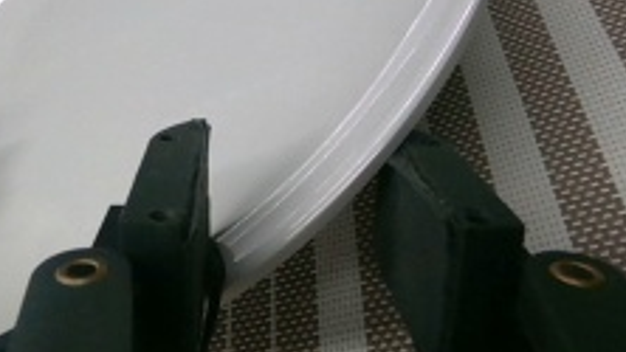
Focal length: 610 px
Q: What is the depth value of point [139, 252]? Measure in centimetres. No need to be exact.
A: 7 centimetres
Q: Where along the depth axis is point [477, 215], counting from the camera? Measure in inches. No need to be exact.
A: 3 inches
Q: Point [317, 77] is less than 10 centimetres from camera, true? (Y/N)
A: N
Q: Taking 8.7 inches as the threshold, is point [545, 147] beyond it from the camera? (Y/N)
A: N
